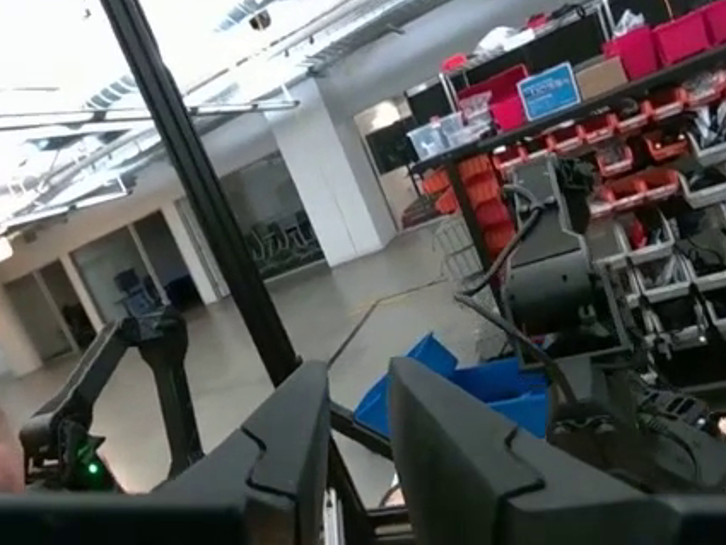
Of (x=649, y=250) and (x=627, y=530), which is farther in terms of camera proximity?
(x=649, y=250)

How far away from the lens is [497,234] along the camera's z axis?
2702 millimetres

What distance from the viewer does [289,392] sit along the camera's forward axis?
0.278 ft

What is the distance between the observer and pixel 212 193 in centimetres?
67.6

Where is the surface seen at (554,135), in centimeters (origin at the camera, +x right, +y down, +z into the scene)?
(72.4, -52.3, 221.6)

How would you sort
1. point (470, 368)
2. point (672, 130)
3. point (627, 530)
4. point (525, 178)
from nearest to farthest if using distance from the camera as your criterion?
point (627, 530)
point (525, 178)
point (672, 130)
point (470, 368)

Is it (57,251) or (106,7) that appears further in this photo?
(57,251)

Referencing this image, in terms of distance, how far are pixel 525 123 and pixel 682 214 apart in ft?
2.199

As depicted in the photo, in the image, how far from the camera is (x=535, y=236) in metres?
0.475

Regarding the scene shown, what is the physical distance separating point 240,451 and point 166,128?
66.0cm

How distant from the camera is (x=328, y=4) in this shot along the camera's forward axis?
4.798m

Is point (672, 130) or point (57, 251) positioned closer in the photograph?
point (672, 130)

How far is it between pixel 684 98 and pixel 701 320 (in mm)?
796

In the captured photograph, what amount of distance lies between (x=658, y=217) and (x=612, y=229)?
0.520 ft

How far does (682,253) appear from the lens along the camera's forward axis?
2.159 meters

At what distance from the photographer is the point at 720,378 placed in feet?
7.225

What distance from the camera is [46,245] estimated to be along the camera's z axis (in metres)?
5.310

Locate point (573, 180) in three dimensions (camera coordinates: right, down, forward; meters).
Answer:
(0.194, -0.086, 0.541)

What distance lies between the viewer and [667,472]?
1.219 feet

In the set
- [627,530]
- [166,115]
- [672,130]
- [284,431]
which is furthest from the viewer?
[672,130]

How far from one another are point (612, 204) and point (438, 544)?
230.0 cm

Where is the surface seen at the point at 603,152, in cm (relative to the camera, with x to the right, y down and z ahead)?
(89.3, -44.7, 218.3)

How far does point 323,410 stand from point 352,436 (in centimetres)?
66.1
